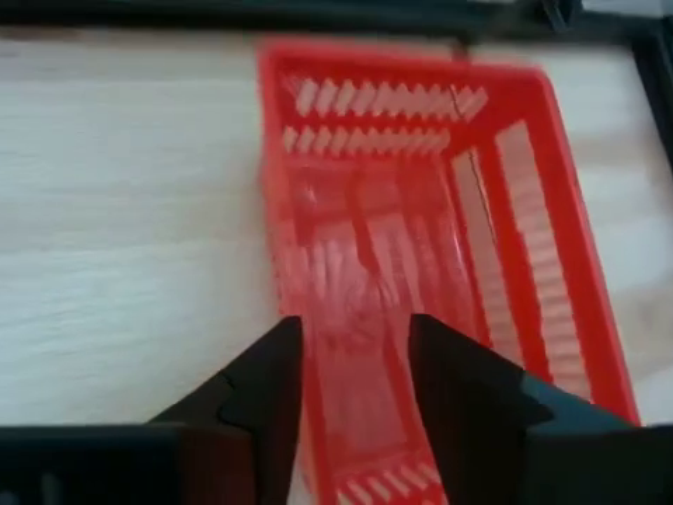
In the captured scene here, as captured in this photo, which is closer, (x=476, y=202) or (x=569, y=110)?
(x=476, y=202)

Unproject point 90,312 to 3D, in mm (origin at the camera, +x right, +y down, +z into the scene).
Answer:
(-86, 21, 153)

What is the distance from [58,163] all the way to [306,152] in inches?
4.00

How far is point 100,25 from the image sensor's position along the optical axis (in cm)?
19.5

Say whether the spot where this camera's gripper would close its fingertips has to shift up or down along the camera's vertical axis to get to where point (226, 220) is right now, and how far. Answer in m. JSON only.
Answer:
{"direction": "up", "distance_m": 0.033}

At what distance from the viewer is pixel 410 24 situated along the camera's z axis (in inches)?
11.12

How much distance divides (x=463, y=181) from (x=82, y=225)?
18.0 cm

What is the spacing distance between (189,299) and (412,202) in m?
0.119

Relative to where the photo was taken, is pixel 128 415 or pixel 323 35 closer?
pixel 128 415

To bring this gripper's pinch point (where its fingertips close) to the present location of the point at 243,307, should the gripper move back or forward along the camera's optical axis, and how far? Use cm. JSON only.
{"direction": "forward", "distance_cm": 6.5}

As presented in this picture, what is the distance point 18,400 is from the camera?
5.47 inches

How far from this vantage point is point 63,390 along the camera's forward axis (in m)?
0.145

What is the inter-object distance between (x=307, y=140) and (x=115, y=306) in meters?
0.106

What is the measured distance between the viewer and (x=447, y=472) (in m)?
0.085

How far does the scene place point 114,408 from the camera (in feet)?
0.489

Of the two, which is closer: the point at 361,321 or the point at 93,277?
the point at 93,277

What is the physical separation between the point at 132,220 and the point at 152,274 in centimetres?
2.2

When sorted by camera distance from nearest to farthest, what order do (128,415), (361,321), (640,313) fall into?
(128,415)
(361,321)
(640,313)

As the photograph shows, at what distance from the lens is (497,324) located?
0.224 metres

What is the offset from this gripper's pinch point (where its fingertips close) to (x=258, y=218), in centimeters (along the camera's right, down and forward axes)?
(-3.7, -3.4, 7.7)

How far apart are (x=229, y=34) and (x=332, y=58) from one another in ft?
0.271

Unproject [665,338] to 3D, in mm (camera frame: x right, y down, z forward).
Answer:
(226, 59, 320)

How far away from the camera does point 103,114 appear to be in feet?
0.575

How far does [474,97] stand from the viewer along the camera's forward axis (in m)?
0.207

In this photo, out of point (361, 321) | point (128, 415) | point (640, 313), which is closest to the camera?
point (128, 415)

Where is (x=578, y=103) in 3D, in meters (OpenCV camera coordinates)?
(0.174, -0.108, 0.335)

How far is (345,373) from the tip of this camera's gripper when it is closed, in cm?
8.9
